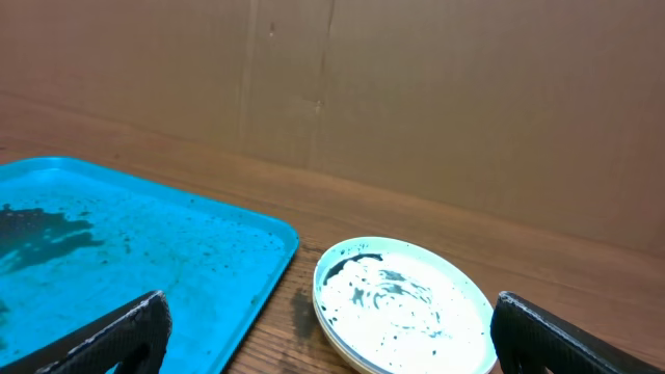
Operator: Of point (120, 95) and point (324, 278), which one is farther from the camera?
Robot: point (120, 95)
Operator: Of point (559, 73) and the white top plate at pixel (404, 310), which one is farther from the camera?
Robot: point (559, 73)
Operator: Of point (67, 138) and point (320, 268), which one is farther from the camera?
Robot: point (67, 138)
Operator: Of point (616, 244) and point (298, 248), which one is farther from the camera?
Robot: point (616, 244)
